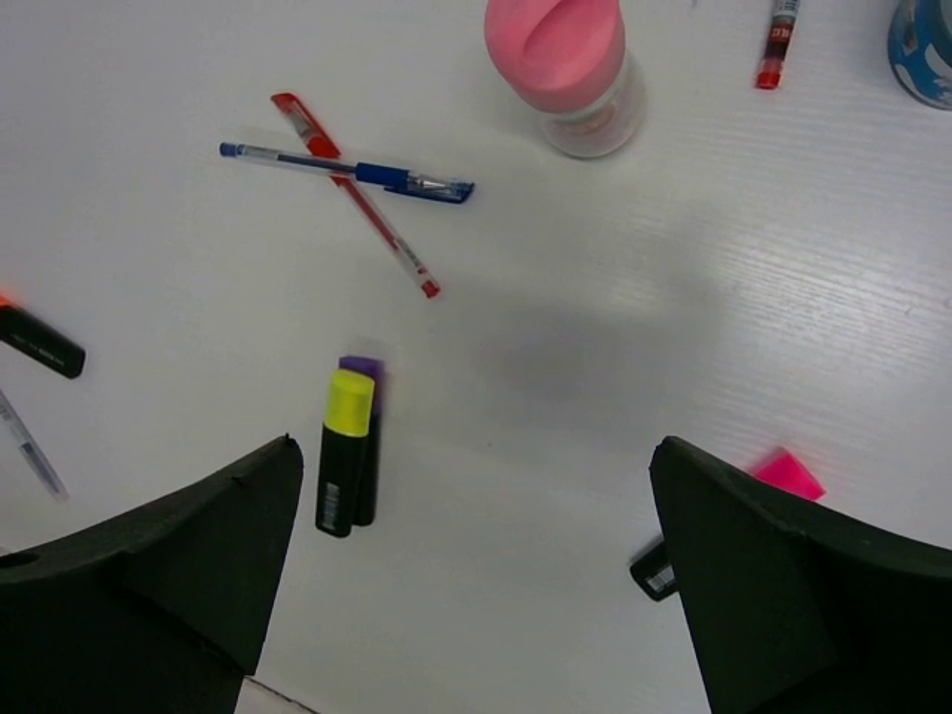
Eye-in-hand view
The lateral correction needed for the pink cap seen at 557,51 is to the right.
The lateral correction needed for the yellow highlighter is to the left.
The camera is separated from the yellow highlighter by 33 centimetres.
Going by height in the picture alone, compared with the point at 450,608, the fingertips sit higher.
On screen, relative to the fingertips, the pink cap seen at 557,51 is higher.
